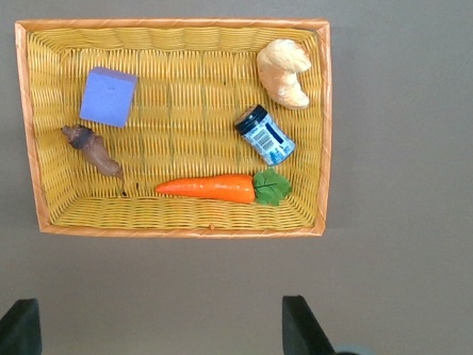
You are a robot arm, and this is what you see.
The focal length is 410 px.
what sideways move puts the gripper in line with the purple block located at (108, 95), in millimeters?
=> 90 mm to the left, more or less.
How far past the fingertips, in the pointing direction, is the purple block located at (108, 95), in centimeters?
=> Close to 37.6 cm.
